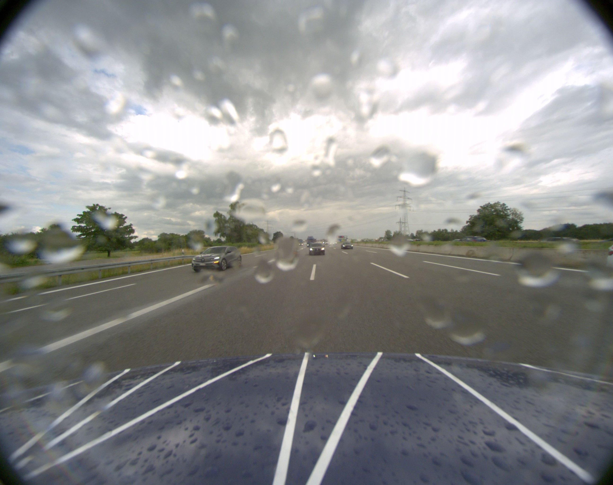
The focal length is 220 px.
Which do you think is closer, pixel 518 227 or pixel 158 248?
pixel 158 248

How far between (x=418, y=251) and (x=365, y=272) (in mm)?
17574

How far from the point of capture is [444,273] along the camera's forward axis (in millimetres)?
9846

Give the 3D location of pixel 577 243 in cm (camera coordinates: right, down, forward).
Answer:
(694, -4, 553)

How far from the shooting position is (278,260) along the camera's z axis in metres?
20.7

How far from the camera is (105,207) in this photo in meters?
38.8

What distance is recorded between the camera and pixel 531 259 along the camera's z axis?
6726 mm

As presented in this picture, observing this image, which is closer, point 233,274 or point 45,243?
point 233,274

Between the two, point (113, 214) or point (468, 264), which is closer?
point (468, 264)

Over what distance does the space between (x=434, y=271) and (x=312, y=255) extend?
15.5 metres

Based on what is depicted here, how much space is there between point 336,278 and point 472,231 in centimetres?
8434

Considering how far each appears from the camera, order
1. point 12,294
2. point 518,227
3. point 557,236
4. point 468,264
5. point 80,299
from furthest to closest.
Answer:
1. point 518,227
2. point 468,264
3. point 12,294
4. point 80,299
5. point 557,236

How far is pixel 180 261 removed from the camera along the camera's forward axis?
19.8 meters

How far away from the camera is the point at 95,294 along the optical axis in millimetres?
8088

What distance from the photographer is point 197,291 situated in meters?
7.94

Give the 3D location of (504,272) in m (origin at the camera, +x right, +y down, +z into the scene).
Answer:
(8.70, 1.22, 9.53)

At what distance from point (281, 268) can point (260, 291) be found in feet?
21.6

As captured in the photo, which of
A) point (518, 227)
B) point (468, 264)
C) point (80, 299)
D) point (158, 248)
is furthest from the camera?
point (518, 227)

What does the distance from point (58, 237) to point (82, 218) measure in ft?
67.0

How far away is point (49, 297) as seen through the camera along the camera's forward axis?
7.91 m

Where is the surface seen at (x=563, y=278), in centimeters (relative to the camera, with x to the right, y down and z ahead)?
(693, 90, 583)

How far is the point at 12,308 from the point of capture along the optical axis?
660cm

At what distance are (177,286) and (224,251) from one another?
17.7 feet
